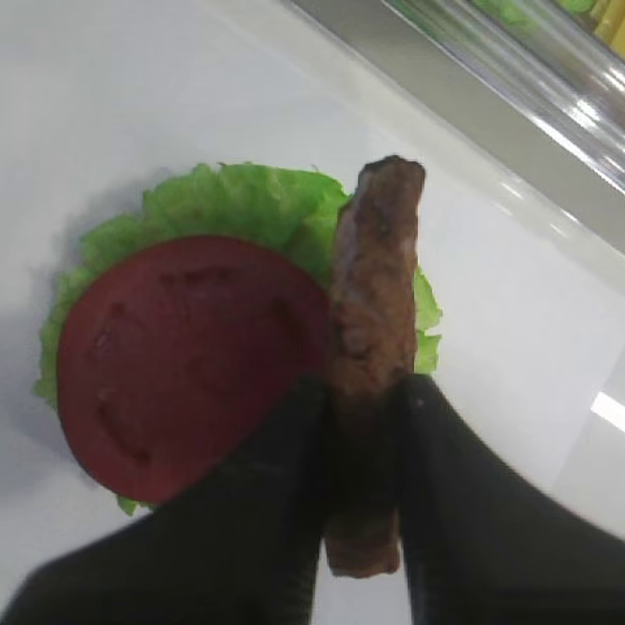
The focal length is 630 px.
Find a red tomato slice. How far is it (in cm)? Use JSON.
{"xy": [184, 344], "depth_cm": 18.4}
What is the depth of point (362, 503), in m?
0.115
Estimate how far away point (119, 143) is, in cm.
20.8
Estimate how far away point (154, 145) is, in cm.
21.0
